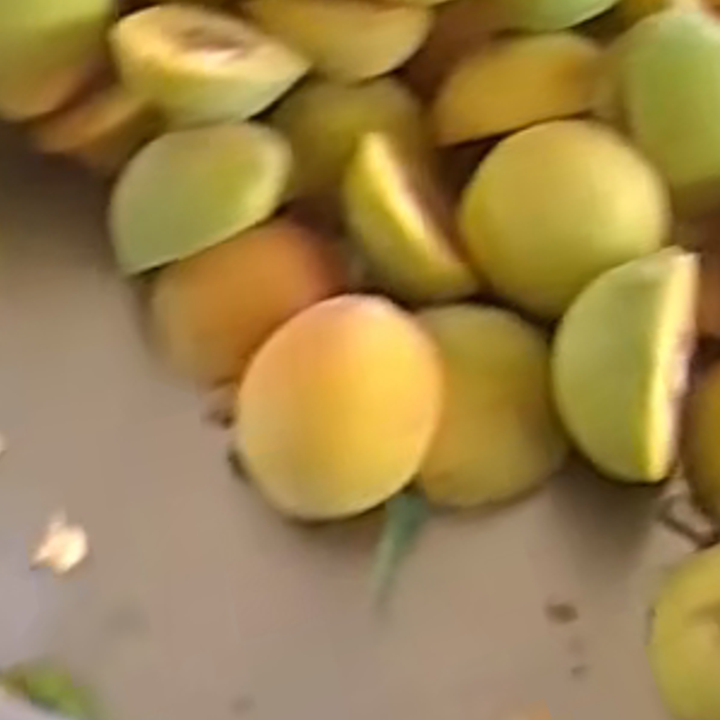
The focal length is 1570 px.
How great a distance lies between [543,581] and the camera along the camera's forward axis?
1.450 feet

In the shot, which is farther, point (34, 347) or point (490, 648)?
point (34, 347)

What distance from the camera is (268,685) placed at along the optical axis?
43.3 cm

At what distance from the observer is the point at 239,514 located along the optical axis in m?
0.459

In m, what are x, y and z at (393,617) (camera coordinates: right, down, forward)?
(0.010, 0.074, 0.450)

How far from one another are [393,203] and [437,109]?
63mm

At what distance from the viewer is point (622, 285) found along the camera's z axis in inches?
17.29

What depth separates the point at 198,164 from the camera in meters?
0.483

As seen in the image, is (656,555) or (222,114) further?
(222,114)

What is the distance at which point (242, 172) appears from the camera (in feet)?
1.567

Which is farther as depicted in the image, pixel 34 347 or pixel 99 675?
pixel 34 347

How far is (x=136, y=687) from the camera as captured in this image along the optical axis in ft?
1.418

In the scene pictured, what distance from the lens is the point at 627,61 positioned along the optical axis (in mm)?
484

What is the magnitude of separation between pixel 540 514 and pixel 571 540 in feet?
0.041

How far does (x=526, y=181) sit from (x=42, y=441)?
0.166 metres

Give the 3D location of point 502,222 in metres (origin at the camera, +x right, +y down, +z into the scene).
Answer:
(0.043, -0.042, 0.477)

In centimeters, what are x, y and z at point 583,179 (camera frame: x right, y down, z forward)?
(6.7, -5.4, 46.8)

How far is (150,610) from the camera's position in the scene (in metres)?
0.447

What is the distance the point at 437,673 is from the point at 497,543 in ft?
0.133

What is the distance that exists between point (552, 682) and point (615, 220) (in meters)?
0.135

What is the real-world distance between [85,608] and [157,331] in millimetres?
100
